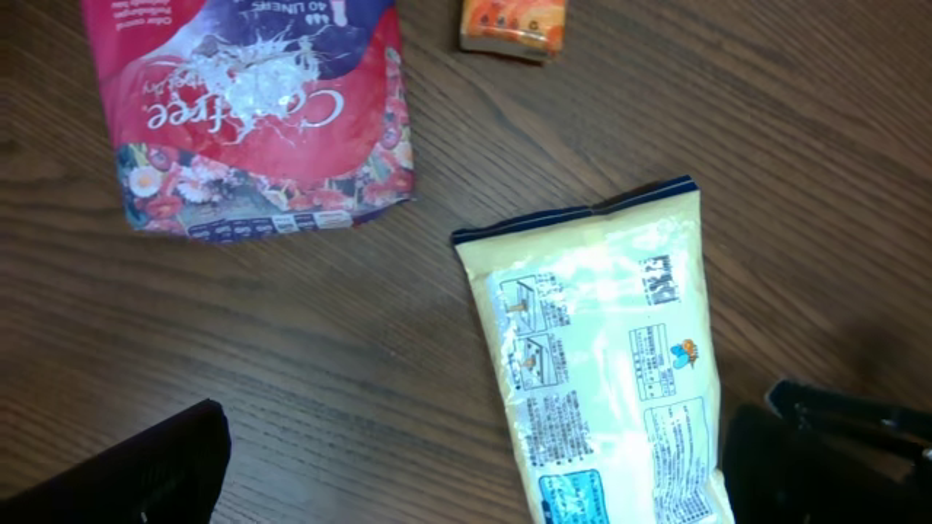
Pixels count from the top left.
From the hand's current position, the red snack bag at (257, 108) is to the left.
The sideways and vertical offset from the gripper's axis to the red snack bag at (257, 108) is 88 mm left and 43 mm up.
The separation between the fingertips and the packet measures 179 mm.
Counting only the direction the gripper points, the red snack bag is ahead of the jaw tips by 136 mm.
